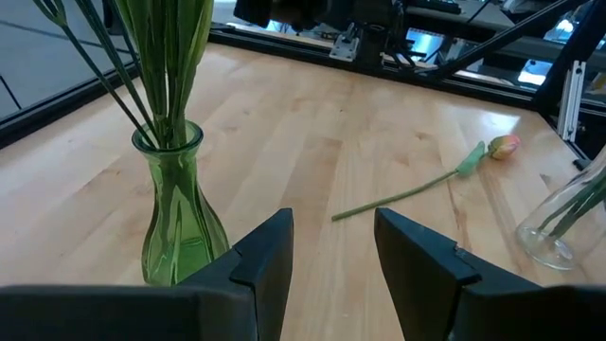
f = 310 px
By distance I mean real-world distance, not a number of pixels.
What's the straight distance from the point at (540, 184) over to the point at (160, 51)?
The vector from the point at (540, 184) to the point at (160, 51) has a length of 49cm.
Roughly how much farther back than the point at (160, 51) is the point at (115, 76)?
Taking the point at (160, 51) as the reference, the point at (115, 76) is farther away by 34cm.
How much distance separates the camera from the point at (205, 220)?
From the lens, the point at (205, 220) is about 20cm away.
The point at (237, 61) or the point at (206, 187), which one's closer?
Of the two, the point at (206, 187) and the point at (237, 61), the one nearest the camera is the point at (206, 187).
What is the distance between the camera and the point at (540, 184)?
The camera is separated from the point at (540, 184) by 42cm.
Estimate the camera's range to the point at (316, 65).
Relative to the camera, the point at (316, 65) sits at a depth of 66cm.
